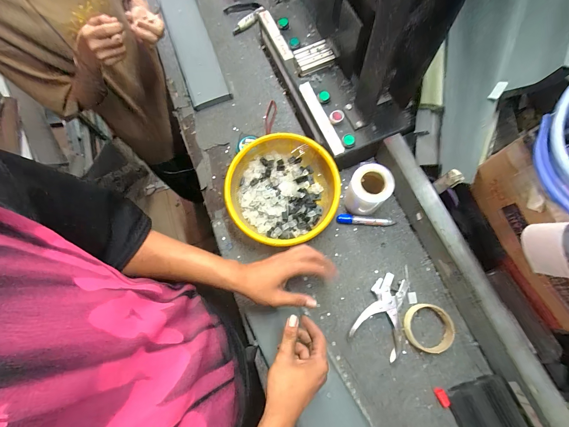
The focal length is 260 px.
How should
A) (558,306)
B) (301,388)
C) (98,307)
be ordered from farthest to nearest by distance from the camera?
(558,306), (301,388), (98,307)

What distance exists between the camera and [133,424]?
0.683ft

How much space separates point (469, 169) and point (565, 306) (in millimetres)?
259

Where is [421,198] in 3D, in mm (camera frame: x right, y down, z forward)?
(270, -30, 519)

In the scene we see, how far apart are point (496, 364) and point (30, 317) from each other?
0.67 m

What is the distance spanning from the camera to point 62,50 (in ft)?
1.89

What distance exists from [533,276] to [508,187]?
0.16 metres

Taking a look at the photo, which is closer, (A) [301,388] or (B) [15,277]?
(B) [15,277]

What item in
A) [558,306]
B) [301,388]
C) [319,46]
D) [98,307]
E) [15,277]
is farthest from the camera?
[319,46]

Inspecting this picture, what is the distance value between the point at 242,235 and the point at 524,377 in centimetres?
54.6

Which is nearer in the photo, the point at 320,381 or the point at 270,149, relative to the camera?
the point at 320,381

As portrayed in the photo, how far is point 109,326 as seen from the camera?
8.73 inches

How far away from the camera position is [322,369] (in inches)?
15.11

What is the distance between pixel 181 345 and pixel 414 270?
46.4 cm

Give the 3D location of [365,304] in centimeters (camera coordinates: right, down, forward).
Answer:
(16.6, 18.6, 54.0)

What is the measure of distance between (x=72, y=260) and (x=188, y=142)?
48.7cm

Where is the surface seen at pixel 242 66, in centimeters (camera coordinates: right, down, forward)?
(-11.4, -39.9, 71.8)

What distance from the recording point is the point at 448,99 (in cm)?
48.6

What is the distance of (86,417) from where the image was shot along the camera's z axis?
183 millimetres

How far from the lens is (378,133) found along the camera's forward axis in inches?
21.59

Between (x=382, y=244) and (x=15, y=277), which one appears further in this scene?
(x=382, y=244)

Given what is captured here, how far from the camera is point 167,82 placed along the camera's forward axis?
732mm

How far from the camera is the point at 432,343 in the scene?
51.2 centimetres
